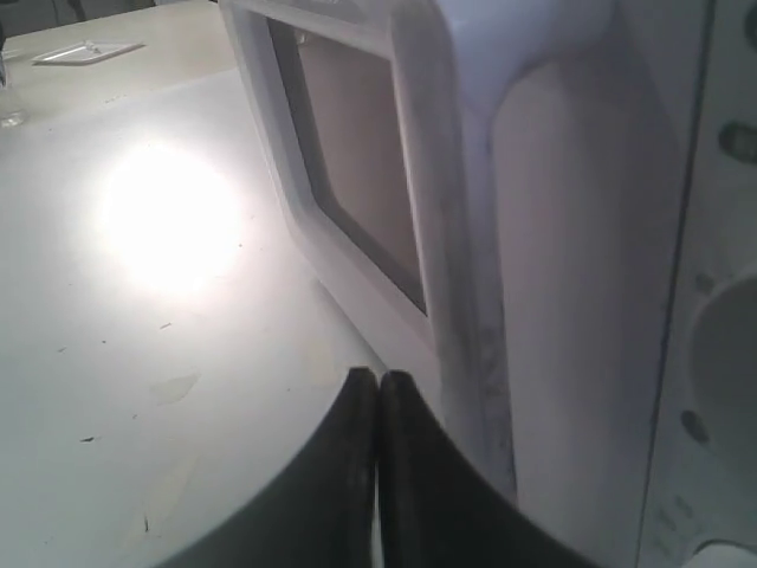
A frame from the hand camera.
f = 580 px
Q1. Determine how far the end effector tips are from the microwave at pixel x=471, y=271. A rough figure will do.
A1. 4 cm

